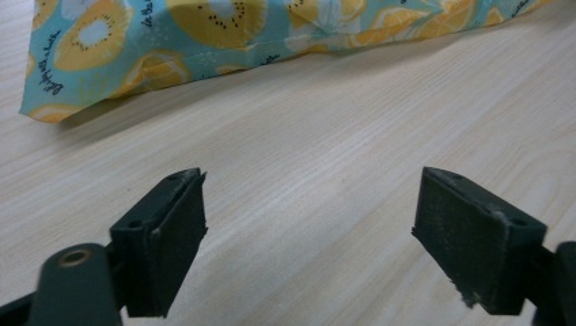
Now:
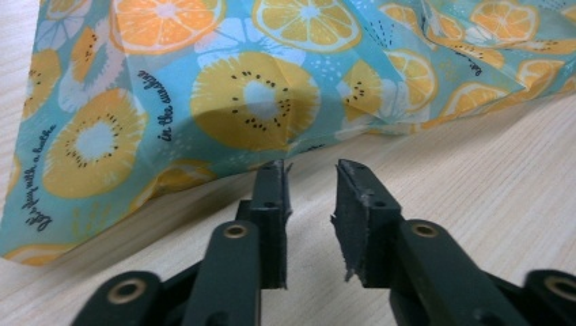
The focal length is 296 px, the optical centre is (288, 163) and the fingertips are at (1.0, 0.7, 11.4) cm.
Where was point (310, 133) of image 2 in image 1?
[263, 37]
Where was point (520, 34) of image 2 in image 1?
out of view
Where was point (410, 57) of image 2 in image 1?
out of view
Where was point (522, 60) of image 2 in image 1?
out of view
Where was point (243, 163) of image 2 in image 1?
[212, 62]
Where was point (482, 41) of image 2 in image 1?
out of view
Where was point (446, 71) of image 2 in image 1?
out of view
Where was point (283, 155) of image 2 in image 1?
[243, 58]
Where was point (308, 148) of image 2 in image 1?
[266, 58]
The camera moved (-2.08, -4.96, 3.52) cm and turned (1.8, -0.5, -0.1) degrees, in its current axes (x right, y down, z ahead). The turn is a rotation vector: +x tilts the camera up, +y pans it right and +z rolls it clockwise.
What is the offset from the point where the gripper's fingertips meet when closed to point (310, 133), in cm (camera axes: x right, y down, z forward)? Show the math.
In image 1: (263, 37)
Lens distortion: small
Corrected for the turn = (263, 37) rotated by (-1.8, 0.5, 0.1) degrees = (266, 48)
Parallax in y = 48 - 133 = -85 px
Pixels from centre = 48 - 163 = -115 px
Depth = (focal length × move down - pixels from centre × move ahead) / parallax = (296 × (-4.96) - (-115) × 3.52) / (-85) = (-1468.16 - (-404.8)) / (-85) = -1063.36 / (-85) = 12.5 cm
Right of the camera = (x - centre x) × depth / focal length = (310 - 288) × 12.5 / 296 = 0.9 cm
Down from the camera = (y - centre y) × depth / focal length = (133 - 163) × 12.5 / 296 = -1.3 cm
From the fingertips = (right, down, depth) - fingertips = (0.9, -1.3, 12.5) - (1.0, 0.7, 11.4) = (-0.1, -2.0, 1.1) cm
If I closed now, would that point be between the fingertips? no
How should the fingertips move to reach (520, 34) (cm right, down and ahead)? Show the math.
In image 1: out of view, so can't triangulate
Estimated depth ≈ 19.2 cm
Right of the camera ≈ 15.3 cm
Down from the camera ≈ -8.4 cm
From the fingertips = (right, down, depth) - fingertips = (15.3, -8.4, 19.2) - (1.0, 0.7, 11.4) = (14.3, -9.1, 7.8) cm
If I closed now, would that point be between the fingertips? no
